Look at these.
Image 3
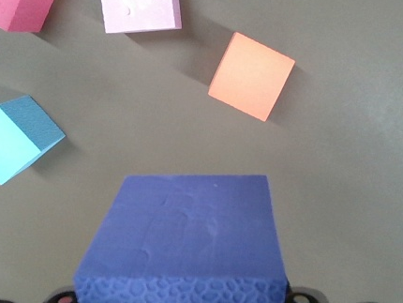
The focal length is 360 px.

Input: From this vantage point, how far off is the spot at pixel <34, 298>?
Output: approx. 49.3 cm
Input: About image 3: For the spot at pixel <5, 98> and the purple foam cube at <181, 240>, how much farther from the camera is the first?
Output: approx. 29.5 cm
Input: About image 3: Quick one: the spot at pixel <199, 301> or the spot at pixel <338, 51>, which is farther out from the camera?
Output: the spot at pixel <338, 51>
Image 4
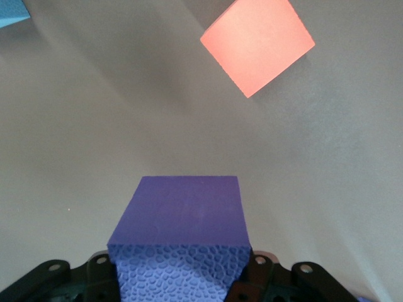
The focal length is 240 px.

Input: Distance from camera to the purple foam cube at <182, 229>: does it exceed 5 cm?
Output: yes
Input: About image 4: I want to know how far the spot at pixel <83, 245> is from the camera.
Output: approx. 44.3 cm
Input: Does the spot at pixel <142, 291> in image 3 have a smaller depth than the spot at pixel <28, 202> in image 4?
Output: yes
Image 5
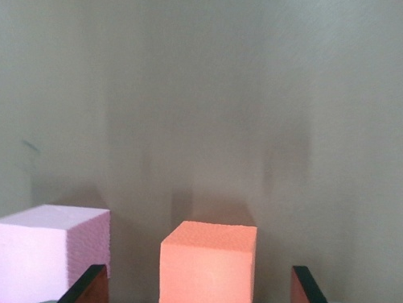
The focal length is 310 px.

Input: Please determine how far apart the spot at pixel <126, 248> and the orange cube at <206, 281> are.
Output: approx. 10.4 cm
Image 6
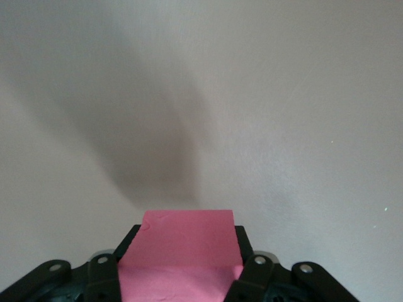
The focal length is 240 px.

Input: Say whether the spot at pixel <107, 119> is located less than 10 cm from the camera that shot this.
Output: no
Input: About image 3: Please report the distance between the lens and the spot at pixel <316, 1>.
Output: approx. 35.7 cm
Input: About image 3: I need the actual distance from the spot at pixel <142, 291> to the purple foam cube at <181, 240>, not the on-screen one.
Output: approx. 1.9 cm
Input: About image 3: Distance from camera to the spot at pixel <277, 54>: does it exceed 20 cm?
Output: yes
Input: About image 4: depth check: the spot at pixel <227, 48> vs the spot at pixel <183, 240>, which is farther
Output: the spot at pixel <227, 48>
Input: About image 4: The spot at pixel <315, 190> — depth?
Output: approx. 32.2 cm
